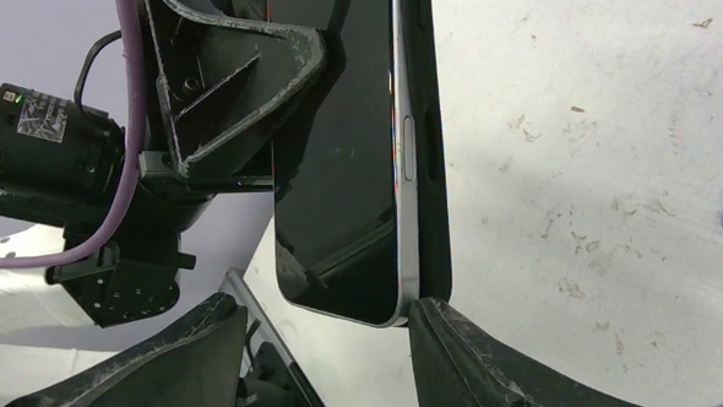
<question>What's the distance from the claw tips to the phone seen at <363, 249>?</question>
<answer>approximately 2 cm</answer>
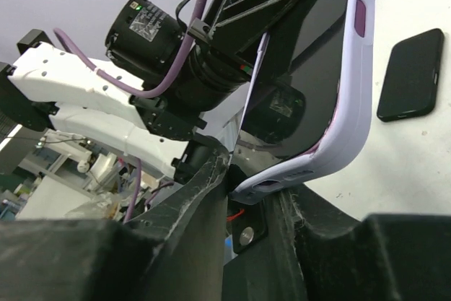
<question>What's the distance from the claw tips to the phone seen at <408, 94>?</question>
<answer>approximately 34 cm</answer>
